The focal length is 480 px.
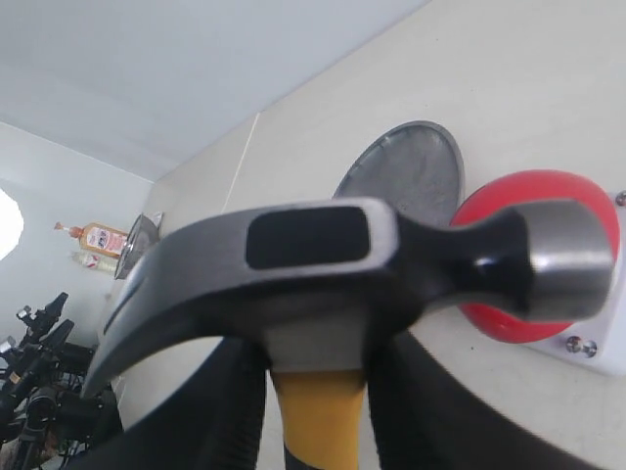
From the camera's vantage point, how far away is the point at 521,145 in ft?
1.125

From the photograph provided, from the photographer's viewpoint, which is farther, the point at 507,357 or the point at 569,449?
the point at 507,357

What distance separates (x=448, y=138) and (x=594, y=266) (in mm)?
332

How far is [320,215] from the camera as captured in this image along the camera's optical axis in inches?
3.03

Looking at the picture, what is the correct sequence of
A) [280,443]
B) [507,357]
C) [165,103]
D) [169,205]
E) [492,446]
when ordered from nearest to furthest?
[492,446] < [507,357] < [280,443] < [165,103] < [169,205]

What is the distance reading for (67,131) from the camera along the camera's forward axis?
1777 millimetres

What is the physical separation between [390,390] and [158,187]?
196.5 centimetres

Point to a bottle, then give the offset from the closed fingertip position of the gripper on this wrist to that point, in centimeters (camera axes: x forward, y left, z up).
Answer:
(98,237), offset (150.0, 71.4, -3.9)

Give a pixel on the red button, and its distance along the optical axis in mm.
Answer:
(533,188), 240 mm

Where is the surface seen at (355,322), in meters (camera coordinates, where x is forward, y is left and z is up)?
(0.079, -0.007, -0.018)

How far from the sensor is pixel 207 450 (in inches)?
2.54

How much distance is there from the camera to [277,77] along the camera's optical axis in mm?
859

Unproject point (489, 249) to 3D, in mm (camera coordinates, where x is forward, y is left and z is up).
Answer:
(79, -29, -5)

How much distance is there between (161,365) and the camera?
37.55 inches

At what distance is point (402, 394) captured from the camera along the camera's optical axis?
0.083 metres

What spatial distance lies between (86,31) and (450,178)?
870mm

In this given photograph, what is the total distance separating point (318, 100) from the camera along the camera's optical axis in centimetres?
74.1

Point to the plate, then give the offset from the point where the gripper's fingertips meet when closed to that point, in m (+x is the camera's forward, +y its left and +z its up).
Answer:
[411, 166], offset (0.315, -0.088, 0.078)

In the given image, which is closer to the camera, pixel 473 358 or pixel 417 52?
pixel 473 358

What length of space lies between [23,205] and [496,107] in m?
2.038
